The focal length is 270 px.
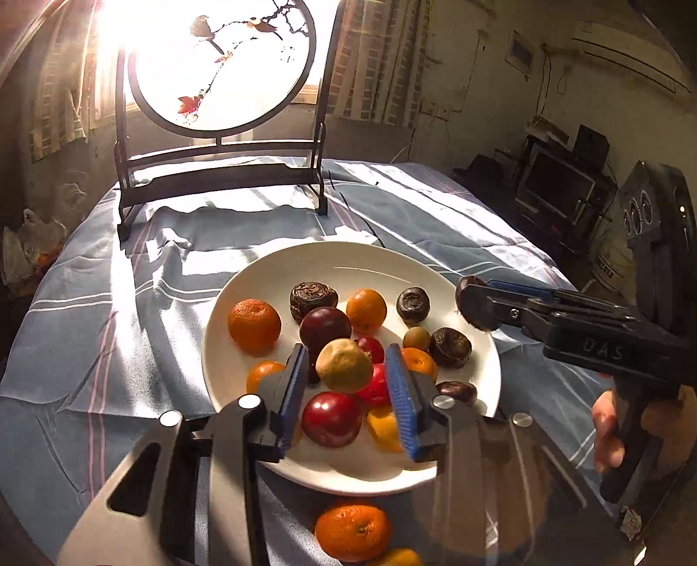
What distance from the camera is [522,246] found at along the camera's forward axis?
46.1 centimetres

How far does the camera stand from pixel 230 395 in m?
0.162

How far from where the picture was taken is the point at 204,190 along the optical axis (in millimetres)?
387

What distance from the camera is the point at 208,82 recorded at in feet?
0.906

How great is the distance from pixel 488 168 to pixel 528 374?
1.234 m

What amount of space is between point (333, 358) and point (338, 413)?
2.06 inches

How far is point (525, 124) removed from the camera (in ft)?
3.531

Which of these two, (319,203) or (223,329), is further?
(319,203)

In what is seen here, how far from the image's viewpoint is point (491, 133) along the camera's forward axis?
47.73 inches

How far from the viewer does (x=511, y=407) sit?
0.206 m

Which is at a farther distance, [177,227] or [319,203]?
[319,203]

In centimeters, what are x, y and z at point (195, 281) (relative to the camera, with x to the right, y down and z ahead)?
(-17.1, -0.4, 27.0)

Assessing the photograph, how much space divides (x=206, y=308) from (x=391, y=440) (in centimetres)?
21.0

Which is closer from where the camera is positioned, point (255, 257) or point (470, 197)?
point (255, 257)

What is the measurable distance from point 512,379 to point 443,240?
27.2 cm

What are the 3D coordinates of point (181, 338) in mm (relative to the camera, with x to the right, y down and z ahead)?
(-147, 47, 204)

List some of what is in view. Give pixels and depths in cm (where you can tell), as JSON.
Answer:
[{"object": "small tan fruit", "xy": [344, 366], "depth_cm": 11.8}, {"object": "round painted screen", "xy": [222, 65]}, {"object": "white plate", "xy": [348, 272], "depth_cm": 29.8}, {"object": "monitor", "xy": [558, 183], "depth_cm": 108.2}]

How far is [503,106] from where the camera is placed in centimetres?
110.5
